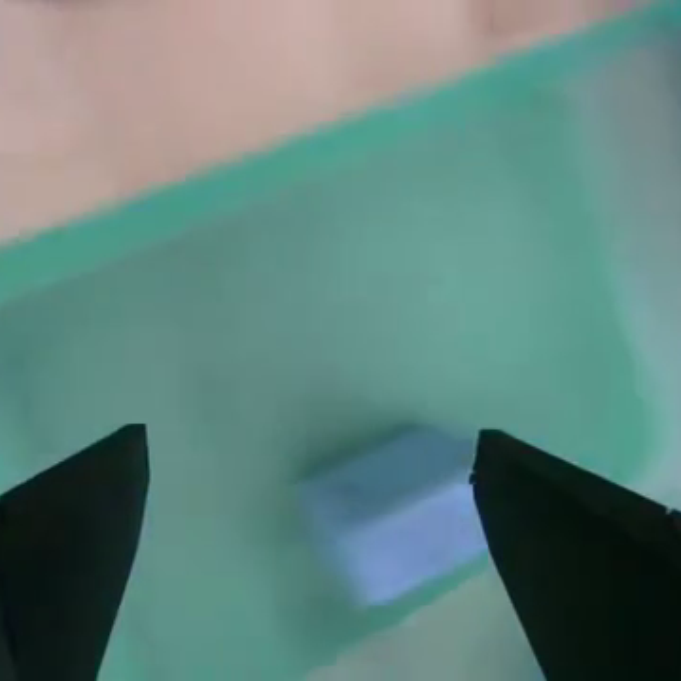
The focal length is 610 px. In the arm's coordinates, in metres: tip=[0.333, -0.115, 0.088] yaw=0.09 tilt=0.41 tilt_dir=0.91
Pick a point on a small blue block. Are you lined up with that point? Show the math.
Small blue block: at (392, 536)
Spot straight below the gripper: (200, 389)
Error right in the image ≈ 0.050 m
Error up in the image ≈ -0.042 m
Image right, in the arm's axes = (cos(yaw), sin(yaw)) = (cos(0.09), sin(0.09)) = (0.996, 0.090)
Image up, in the arm's axes = (-sin(yaw), cos(yaw)) = (-0.090, 0.996)
Move = error right * image right + error up * image up = 0.050 * (0.996, 0.090) + (-0.042) * (-0.090, 0.996) = (0.054, -0.037) m
New position = tip + move = (0.333, -0.115) + (0.054, -0.037) = (0.387, -0.152) m
Length of the move = sqrt(0.054^2 + (-0.037)^2) = 0.065 m
Lined up (within 0.02 m)? 0.065 >= 0.02, so no
